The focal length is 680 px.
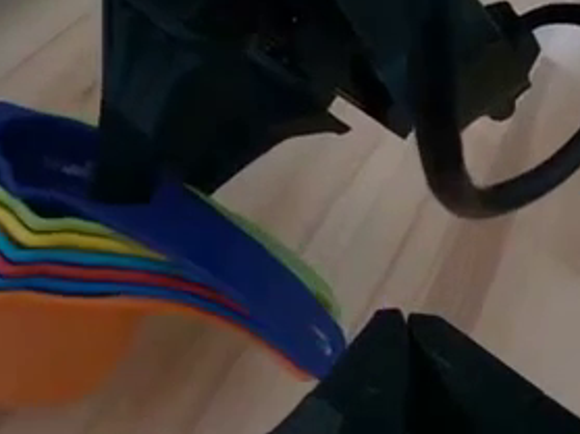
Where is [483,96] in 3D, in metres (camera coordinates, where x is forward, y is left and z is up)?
(0.193, -0.057, 0.035)

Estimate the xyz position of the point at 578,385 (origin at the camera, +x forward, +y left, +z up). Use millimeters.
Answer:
(319, -143, -84)

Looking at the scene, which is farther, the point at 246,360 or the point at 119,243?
the point at 246,360

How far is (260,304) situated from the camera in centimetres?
21.4

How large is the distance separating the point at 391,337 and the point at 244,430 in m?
0.187

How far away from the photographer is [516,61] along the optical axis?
188mm

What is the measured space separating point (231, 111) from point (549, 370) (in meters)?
0.207

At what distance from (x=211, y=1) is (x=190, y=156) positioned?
0.195ft

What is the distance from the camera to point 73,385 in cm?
23.8

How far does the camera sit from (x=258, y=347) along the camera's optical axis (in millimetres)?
280

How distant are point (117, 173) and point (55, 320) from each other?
4.8 centimetres

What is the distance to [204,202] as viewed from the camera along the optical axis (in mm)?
229

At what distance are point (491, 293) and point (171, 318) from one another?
0.520ft

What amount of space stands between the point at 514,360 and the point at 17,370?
0.218 m

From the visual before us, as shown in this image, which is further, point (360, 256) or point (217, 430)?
point (360, 256)

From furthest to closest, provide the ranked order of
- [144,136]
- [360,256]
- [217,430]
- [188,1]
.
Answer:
[360,256], [217,430], [144,136], [188,1]

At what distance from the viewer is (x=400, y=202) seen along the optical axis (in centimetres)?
34.3

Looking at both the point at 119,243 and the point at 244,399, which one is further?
the point at 244,399

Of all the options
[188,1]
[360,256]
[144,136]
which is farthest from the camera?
[360,256]

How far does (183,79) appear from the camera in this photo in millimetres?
201

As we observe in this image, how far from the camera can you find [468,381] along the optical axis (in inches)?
2.98

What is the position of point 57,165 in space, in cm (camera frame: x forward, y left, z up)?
(21.9, 7.2, 1.6)

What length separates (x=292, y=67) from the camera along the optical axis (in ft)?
0.713
